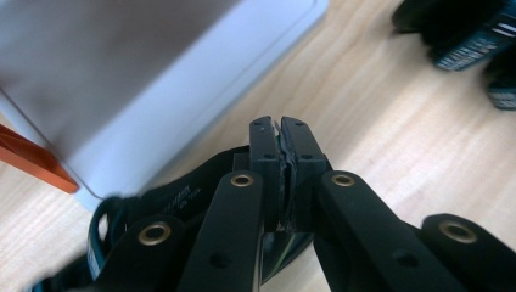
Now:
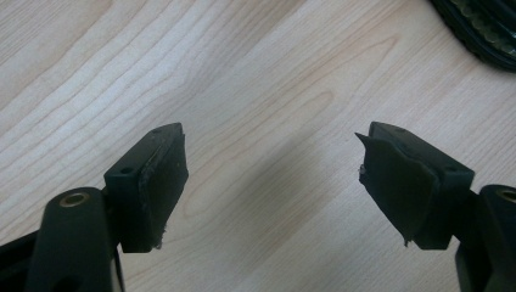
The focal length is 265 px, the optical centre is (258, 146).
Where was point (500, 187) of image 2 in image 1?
on the gripper
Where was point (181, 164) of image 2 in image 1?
on the gripper
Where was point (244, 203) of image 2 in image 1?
out of view
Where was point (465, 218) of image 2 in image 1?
on the gripper
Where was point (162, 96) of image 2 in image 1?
out of view
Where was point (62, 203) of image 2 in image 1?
on the gripper
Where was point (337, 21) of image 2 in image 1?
out of view
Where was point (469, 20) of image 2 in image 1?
out of view
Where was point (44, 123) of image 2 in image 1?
out of view
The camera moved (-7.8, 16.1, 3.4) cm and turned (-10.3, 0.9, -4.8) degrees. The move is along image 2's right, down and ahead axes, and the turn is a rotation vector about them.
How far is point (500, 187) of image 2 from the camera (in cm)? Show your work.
Same point in image 1: it moves with the camera, so can't triangulate
Depth by eye ~ 6.8 cm
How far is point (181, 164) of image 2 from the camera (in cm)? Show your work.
Same point in image 1: it moves with the camera, so can't triangulate
Depth by eye ~ 10.3 cm
